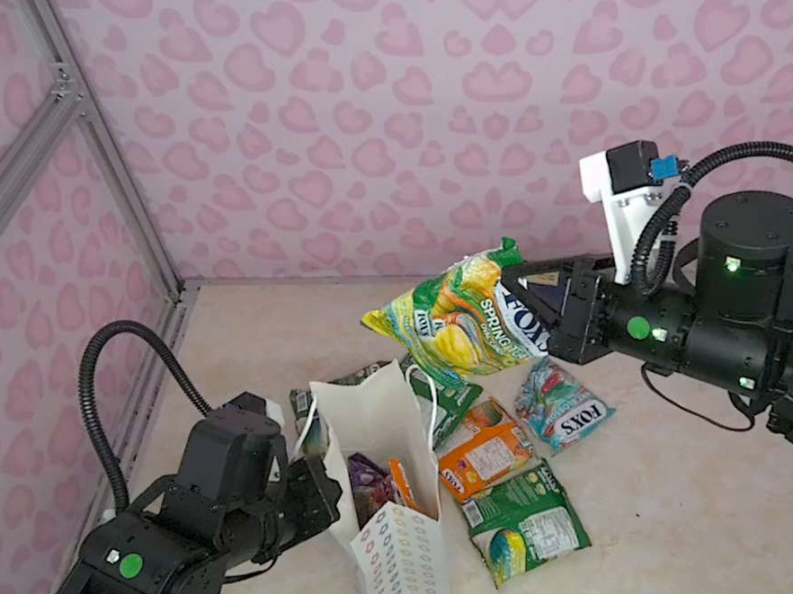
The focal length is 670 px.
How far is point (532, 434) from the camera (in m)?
1.011
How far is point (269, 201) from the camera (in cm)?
112.6
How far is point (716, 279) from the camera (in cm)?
37.6
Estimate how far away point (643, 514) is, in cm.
94.4
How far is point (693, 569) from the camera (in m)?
0.892
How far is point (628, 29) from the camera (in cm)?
93.3
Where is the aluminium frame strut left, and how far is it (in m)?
(57, 101), 0.902 m
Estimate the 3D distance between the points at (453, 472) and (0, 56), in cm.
77.9
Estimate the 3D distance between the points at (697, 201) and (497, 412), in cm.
50.6
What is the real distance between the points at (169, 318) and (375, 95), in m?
0.562
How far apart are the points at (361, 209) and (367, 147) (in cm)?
12.3
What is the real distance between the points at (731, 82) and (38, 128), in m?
0.952
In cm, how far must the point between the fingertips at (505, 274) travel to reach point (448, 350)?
8.8
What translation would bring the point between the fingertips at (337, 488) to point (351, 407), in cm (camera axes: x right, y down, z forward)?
0.2, -7.6, 7.7
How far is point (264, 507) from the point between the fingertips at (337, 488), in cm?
15.0
